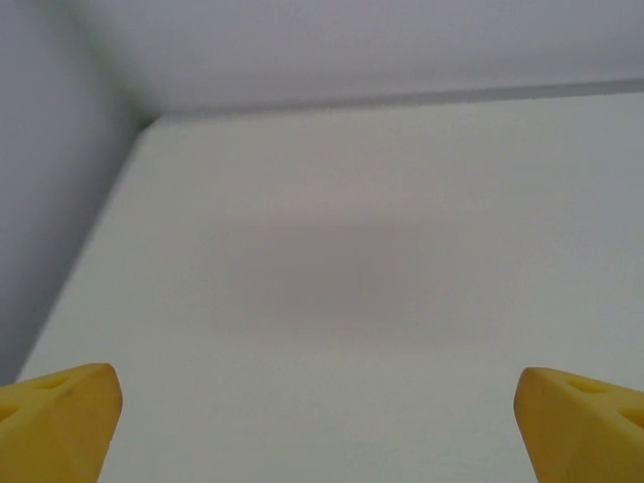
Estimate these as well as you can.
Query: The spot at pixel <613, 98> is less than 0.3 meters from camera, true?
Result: no
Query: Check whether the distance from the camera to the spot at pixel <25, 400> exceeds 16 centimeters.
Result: no
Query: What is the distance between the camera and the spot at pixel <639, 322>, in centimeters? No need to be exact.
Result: The spot at pixel <639, 322> sits about 29 centimeters away.
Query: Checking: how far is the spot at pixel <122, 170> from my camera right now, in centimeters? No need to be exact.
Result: Around 48 centimeters.
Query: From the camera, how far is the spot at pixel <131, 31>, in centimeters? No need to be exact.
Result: Maybe 47 centimeters.
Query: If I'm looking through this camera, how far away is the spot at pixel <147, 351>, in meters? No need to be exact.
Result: It's 0.33 meters away.
